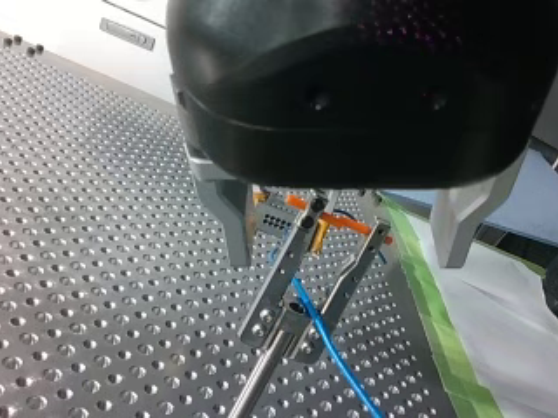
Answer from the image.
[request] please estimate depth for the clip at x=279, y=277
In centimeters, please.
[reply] 18.4 centimetres
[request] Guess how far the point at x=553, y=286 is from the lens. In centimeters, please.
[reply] 83.8 centimetres
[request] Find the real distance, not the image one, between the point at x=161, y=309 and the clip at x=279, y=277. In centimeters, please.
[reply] 20.0 centimetres
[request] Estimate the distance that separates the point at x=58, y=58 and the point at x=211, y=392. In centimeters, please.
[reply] 60.7 centimetres
